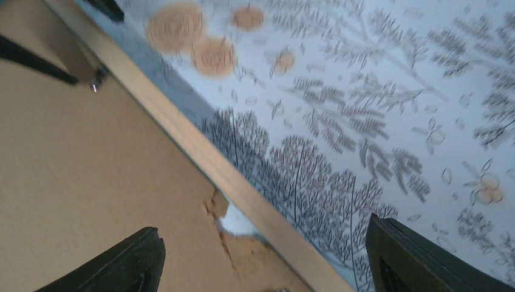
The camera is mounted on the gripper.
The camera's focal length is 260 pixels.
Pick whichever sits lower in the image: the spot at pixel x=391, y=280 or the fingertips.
the spot at pixel x=391, y=280
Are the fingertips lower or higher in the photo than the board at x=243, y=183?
lower
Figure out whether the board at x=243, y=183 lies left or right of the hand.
left
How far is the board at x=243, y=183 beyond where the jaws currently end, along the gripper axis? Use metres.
0.052
